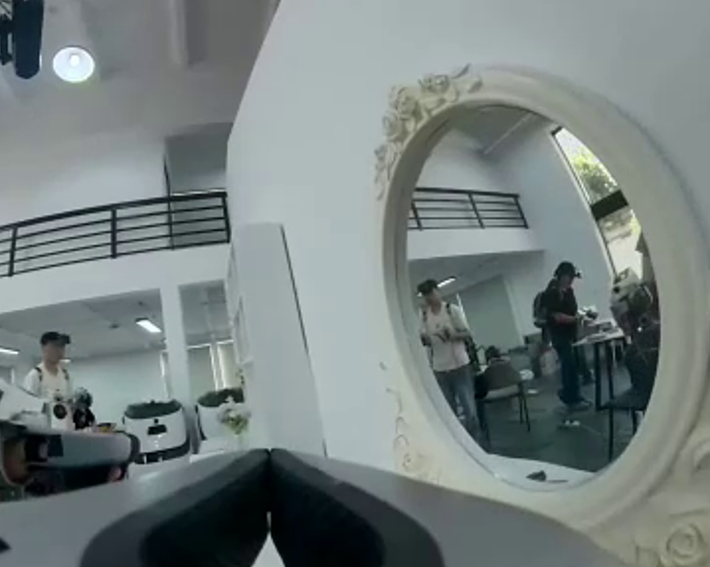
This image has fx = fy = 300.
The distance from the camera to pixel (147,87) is 309 centimetres.
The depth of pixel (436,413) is 56 centimetres.
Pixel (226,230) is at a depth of 339 centimetres.
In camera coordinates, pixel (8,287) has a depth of 209 centimetres.
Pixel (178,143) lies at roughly 352 centimetres from the camera.
